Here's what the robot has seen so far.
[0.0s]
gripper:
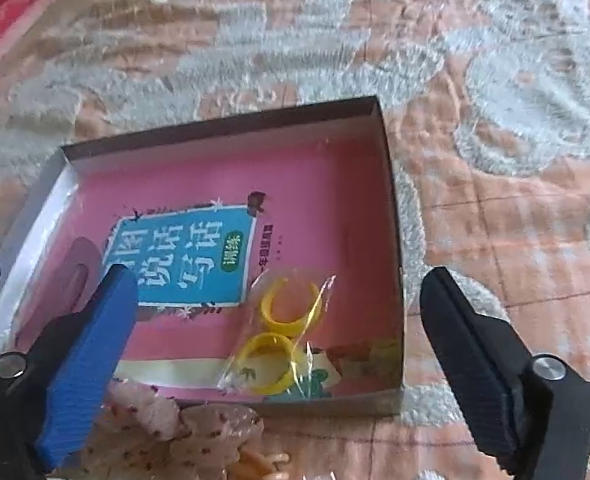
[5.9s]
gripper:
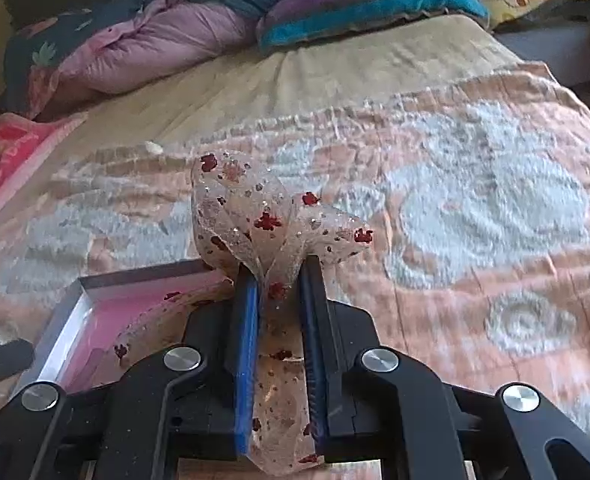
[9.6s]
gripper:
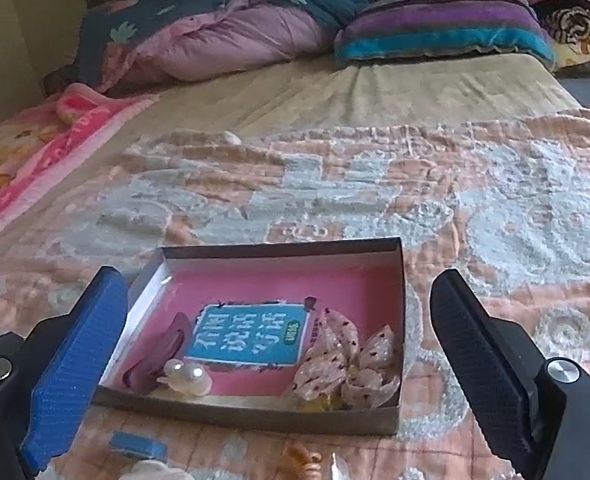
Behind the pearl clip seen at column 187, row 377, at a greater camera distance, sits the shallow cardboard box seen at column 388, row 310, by 6.9 centimeters.
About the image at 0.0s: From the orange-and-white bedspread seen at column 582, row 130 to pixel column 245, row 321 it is 29.2 centimeters.
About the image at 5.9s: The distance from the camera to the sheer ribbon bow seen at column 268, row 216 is 12.7 centimeters.
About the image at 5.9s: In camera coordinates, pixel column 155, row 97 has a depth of 121.8 centimeters.
